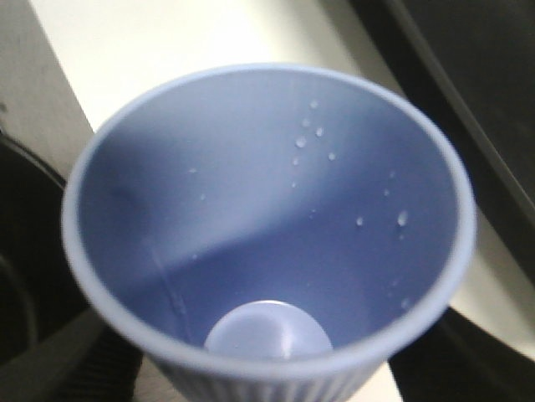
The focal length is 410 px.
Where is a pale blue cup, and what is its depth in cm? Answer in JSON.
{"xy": [267, 218], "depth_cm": 15.8}
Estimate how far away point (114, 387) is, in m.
0.087
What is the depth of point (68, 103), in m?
0.460
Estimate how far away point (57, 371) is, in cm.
6.9
